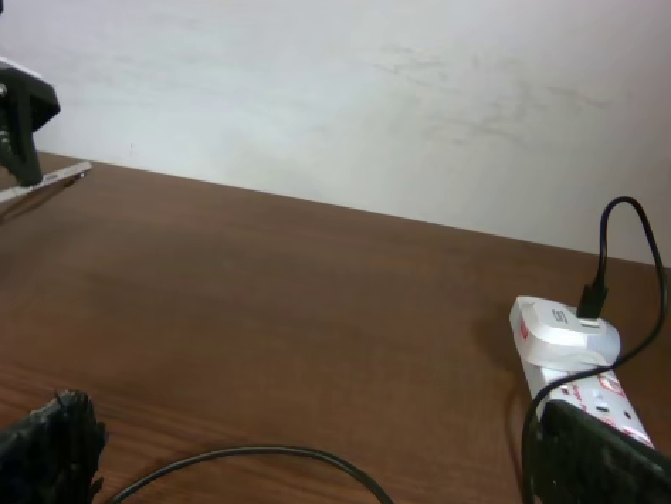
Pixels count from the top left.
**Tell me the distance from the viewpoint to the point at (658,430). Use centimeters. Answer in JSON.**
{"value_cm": 35.0}

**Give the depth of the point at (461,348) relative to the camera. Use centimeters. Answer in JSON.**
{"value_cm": 40.2}

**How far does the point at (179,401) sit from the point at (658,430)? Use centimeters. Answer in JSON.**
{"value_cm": 35.1}

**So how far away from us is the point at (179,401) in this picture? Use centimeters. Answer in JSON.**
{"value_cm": 30.6}

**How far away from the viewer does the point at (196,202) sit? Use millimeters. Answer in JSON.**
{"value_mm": 578}

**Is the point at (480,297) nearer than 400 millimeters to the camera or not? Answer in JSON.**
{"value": false}

